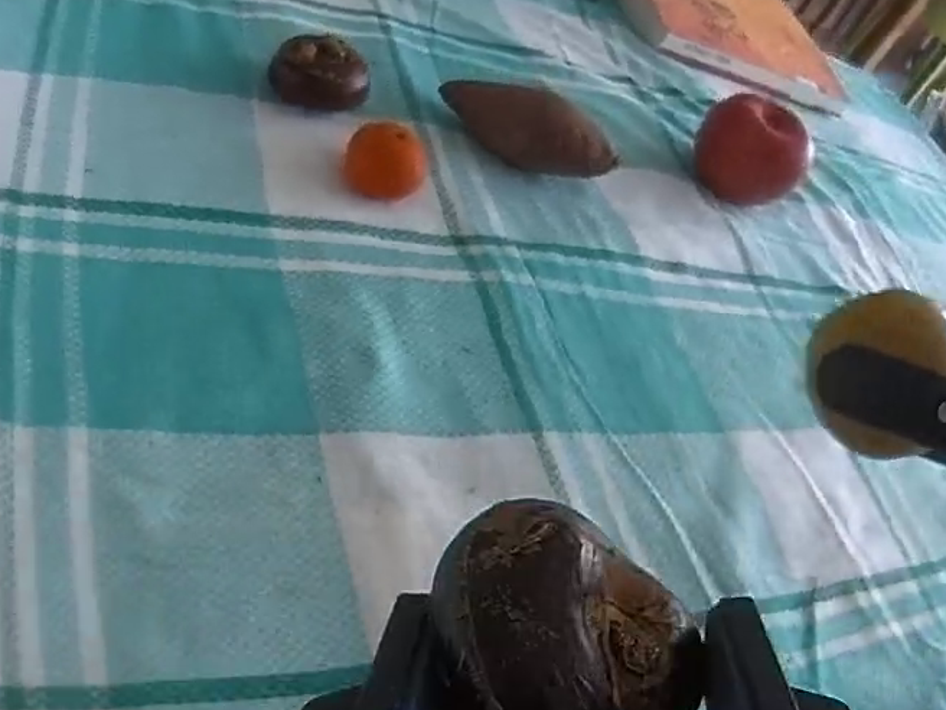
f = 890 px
What's the z-distance of the orange book from the camera?
[A] 638 millimeters
[B] 219 millimeters
[C] 373 millimeters
[D] 128 millimeters
Answer: A
I want to know how far the dark wrinkled fruit @ (528, 129) is from the camera.
[A] 400 millimeters
[B] 560 millimeters
Answer: A
I'd like the distance from the camera to the yellow-green round fruit @ (897, 325).
[A] 803 millimeters
[B] 430 millimeters
[C] 123 millimeters
[D] 230 millimeters
Answer: D
